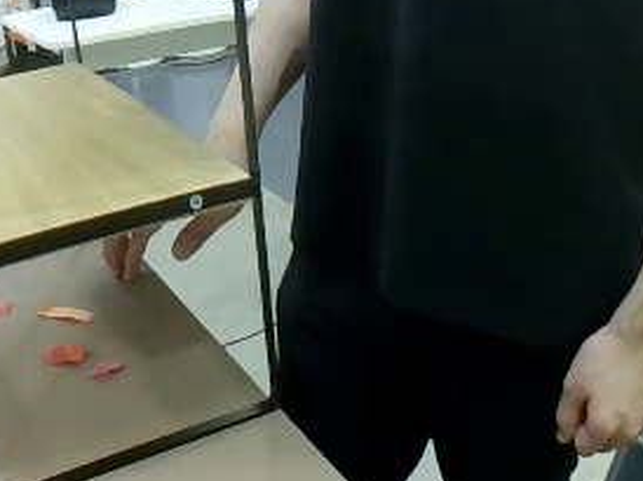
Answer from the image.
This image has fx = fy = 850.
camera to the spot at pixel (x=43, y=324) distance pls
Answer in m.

0.659

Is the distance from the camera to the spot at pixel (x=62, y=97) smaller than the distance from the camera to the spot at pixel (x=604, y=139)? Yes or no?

no

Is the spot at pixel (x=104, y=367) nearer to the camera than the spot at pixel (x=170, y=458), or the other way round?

spot at pixel (x=170, y=458)

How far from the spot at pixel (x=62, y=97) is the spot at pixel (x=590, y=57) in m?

0.415

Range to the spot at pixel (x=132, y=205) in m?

0.445

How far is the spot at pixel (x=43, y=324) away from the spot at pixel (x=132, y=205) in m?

0.262

